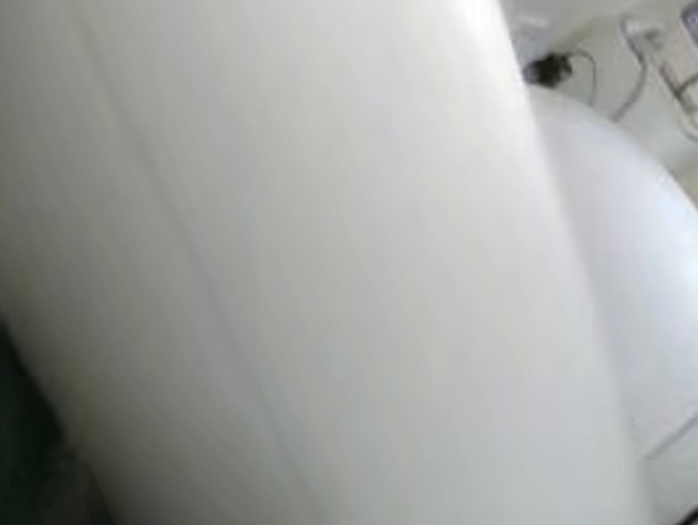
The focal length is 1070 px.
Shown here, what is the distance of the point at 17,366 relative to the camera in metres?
0.067

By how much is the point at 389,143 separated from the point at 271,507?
0.022 metres

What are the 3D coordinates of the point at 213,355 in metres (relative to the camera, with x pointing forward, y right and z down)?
(0.060, -0.007, 0.005)

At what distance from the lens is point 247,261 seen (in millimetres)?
58

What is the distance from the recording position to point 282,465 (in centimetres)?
6.1

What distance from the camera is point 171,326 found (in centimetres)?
6.0

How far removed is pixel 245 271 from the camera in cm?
5.8

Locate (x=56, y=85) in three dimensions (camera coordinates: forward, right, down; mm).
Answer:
(64, -17, -11)

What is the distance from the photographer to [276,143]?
5.7 cm

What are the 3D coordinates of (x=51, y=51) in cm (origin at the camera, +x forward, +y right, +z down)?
(6.4, -1.8, -1.3)

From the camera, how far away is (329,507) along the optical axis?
6.1cm

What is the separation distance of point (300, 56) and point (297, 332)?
0.049 ft

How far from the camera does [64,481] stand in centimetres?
7.1

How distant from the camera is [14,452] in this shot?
0.065 meters
